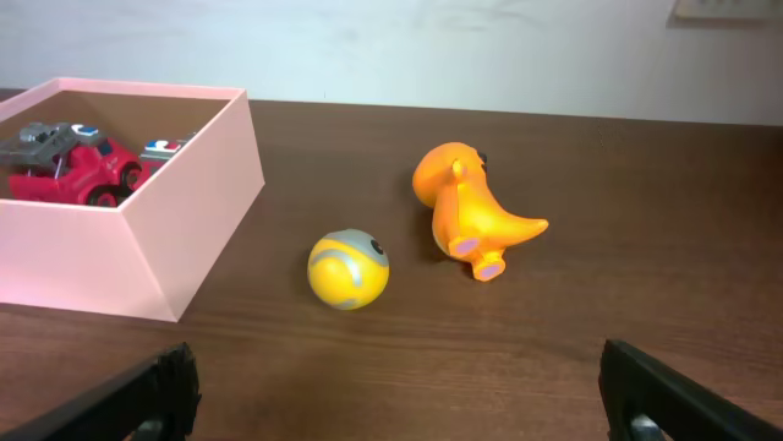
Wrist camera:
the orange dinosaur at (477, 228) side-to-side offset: 0.06 meters right.
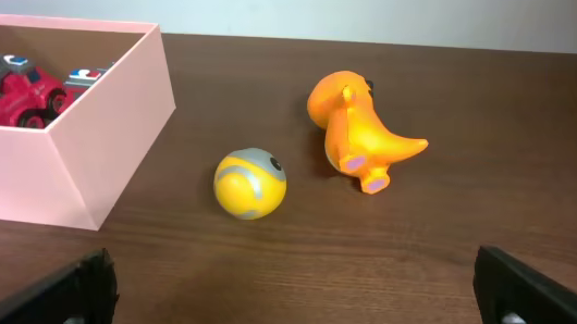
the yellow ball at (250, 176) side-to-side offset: 0.03 meters left.
